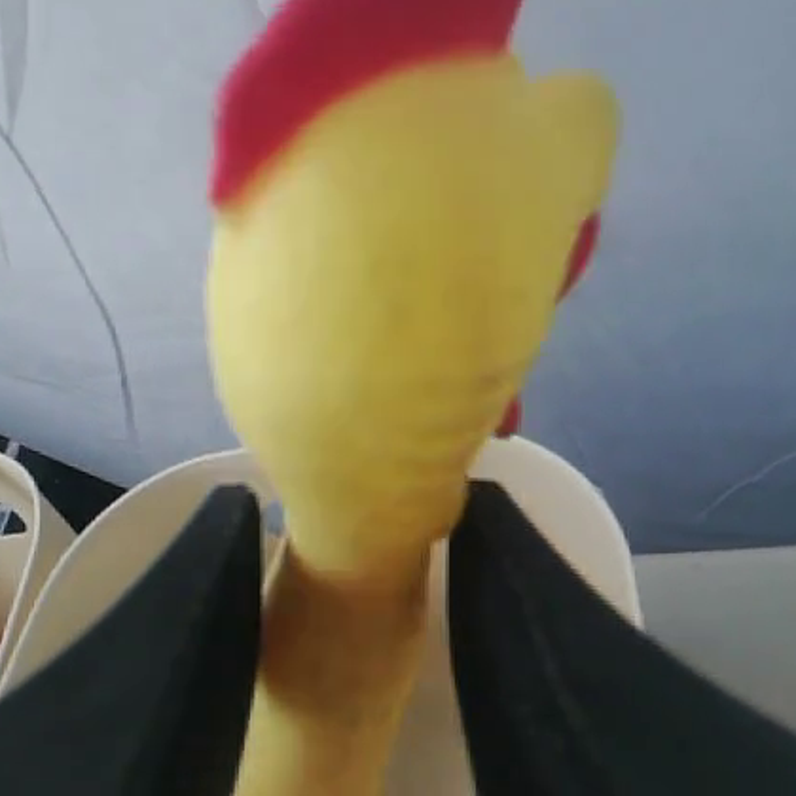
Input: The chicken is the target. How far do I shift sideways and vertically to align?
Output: right by 0.5 cm; up by 5.2 cm
